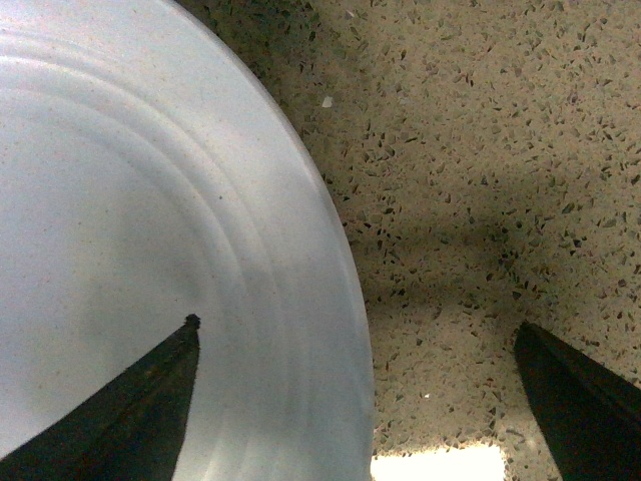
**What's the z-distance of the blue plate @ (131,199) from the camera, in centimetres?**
11.4 cm

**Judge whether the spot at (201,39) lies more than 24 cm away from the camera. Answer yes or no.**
no

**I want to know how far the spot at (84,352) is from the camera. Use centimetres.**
11.1 cm

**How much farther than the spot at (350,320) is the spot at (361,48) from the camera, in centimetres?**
2.8 cm

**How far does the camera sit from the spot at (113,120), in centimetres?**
11.2 cm

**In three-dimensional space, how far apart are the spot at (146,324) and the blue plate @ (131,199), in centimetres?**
3.6 cm

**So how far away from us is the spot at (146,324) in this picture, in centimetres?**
11.2 cm

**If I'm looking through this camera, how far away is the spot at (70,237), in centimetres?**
11.4 cm

